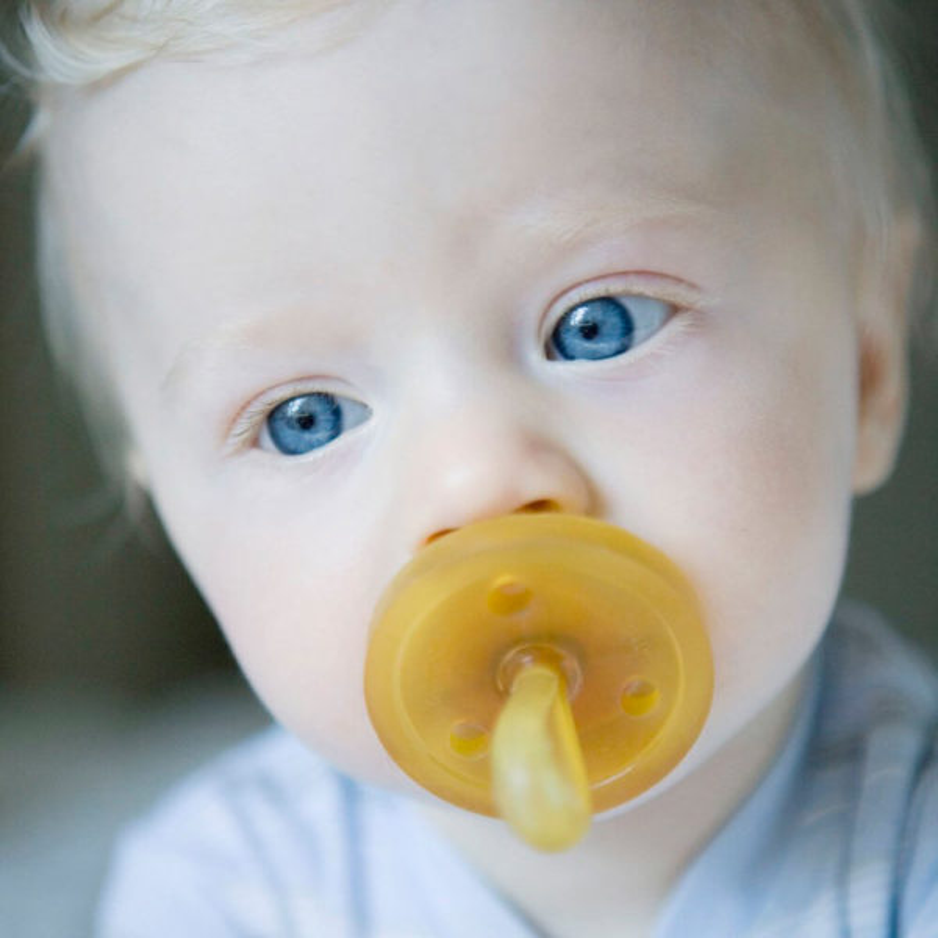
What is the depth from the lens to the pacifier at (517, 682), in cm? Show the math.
Edges: (363, 682), (714, 682)
Real span across the view ≈ 4.5 cm
Span in the image = 714 - 363 = 351 px
Focal length ≈ 2170 px
Distance from the camera = focal length · real span / span in the image = 2170 · 4.5 / 351 = 27.8 cm
